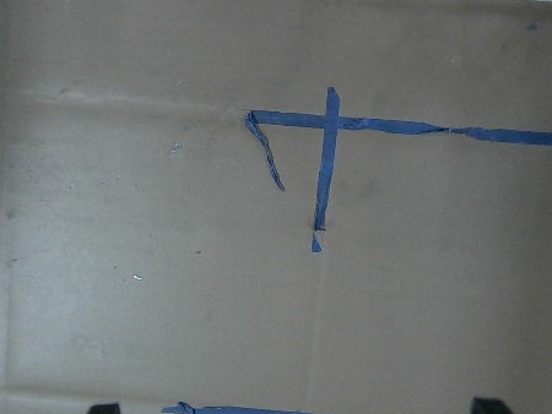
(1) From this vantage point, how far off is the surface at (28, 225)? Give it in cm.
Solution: 44.5 centimetres.
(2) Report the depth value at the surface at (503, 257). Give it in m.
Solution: 0.457 metres.
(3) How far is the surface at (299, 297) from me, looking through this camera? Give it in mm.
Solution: 457 millimetres.
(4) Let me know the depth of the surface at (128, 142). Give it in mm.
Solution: 439 millimetres.
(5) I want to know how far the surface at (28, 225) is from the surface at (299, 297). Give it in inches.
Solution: 8.8 inches.
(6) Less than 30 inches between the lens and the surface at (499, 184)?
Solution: Yes.
